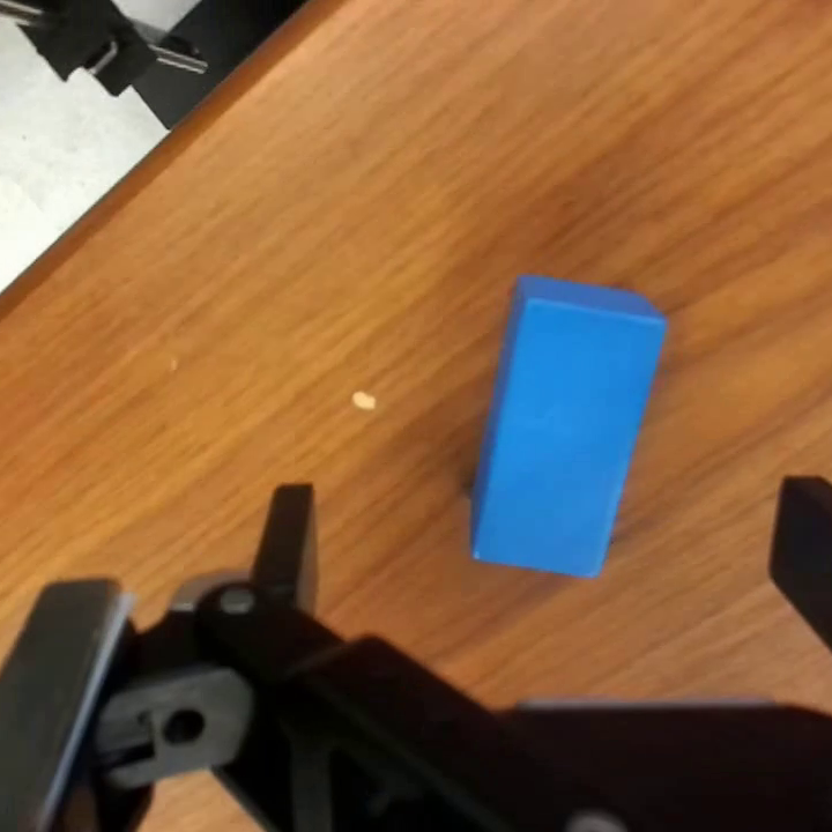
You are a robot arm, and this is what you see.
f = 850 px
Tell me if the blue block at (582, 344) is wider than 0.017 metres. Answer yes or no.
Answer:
yes
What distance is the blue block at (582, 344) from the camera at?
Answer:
17.5 centimetres or so.
